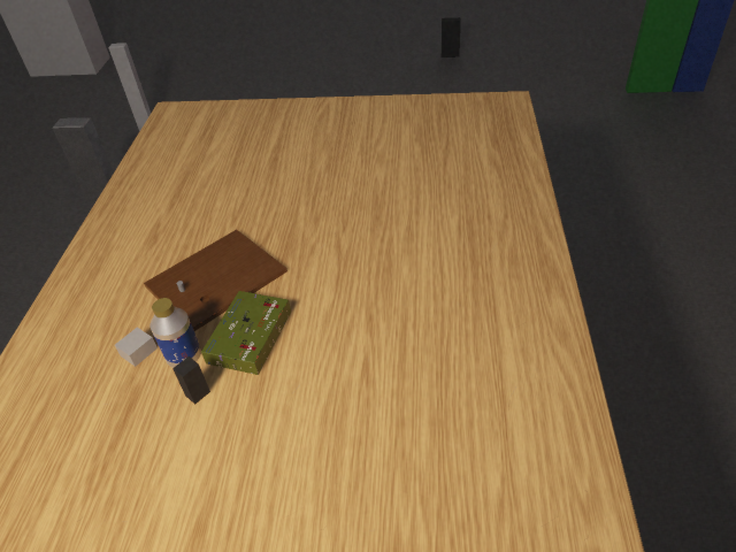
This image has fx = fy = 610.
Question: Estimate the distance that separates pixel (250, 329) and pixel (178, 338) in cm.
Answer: 11

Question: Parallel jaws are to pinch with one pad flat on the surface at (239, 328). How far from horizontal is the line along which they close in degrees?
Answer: 90

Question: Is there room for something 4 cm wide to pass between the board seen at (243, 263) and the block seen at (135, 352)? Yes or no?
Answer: Yes.

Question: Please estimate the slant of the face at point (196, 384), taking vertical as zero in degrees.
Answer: 0

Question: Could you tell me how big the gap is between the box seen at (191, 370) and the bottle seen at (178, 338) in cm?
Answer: 4

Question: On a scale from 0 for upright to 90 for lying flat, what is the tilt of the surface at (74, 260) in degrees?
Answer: 90

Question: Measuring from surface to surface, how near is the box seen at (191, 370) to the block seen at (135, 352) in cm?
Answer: 12

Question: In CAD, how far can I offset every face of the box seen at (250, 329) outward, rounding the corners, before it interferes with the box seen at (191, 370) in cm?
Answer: 4

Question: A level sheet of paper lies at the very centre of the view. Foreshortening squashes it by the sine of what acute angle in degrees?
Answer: 44

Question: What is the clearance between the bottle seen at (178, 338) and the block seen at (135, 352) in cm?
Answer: 2

